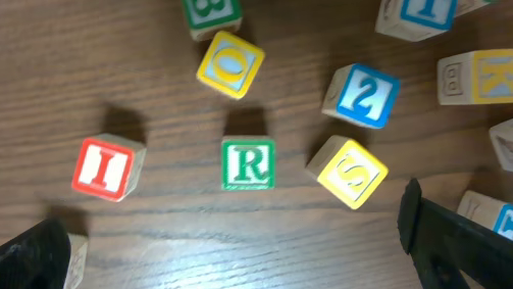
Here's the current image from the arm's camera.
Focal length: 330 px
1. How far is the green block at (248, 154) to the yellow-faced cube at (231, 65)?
50 millimeters
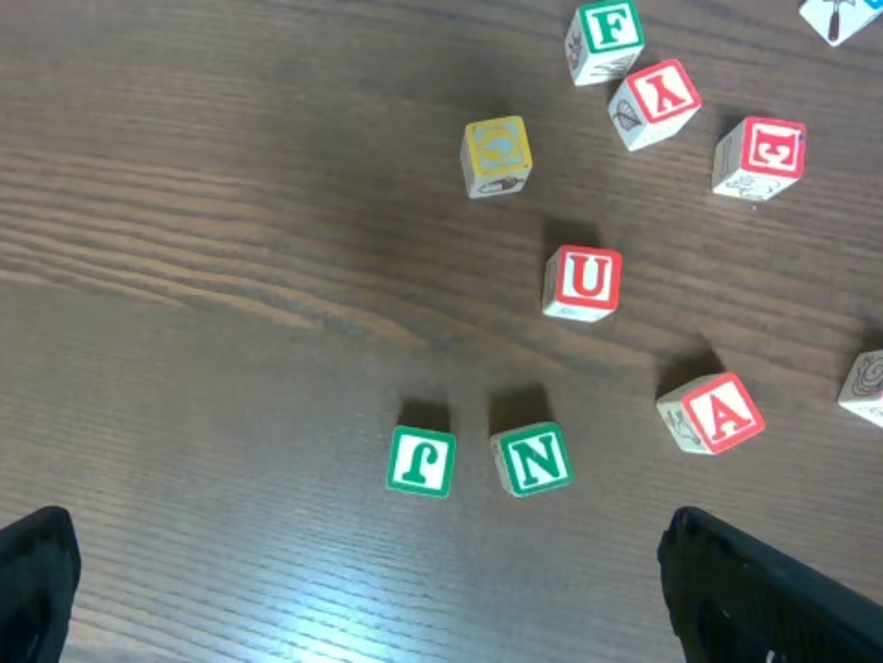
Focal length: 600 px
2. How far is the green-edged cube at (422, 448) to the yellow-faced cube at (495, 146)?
160 millimeters
